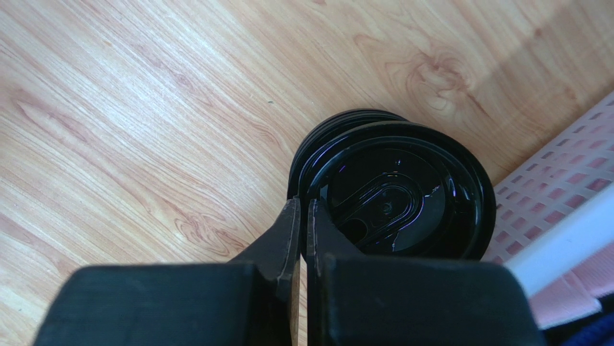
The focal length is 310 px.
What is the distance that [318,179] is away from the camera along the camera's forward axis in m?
0.151

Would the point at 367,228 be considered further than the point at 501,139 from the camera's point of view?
No

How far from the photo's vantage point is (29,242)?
235 millimetres

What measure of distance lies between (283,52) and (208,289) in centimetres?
17.5

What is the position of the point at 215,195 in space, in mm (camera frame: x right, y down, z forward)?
(-62, 17, 218)

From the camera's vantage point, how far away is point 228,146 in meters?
0.206

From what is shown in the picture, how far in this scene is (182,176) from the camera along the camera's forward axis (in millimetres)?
214

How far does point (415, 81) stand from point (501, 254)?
4.23 inches

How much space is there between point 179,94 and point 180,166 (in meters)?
0.048

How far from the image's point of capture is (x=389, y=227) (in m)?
0.160

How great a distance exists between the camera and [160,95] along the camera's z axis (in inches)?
7.73

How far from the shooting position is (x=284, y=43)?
7.27 inches

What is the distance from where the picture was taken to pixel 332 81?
19.1 centimetres

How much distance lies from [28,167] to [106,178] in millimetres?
55

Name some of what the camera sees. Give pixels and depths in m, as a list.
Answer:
- black plastic lid (396, 191): 0.156 m

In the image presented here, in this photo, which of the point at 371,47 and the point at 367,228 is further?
the point at 371,47

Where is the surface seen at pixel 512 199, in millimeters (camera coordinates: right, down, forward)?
(117, 16, 172)

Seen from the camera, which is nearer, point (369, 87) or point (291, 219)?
point (291, 219)
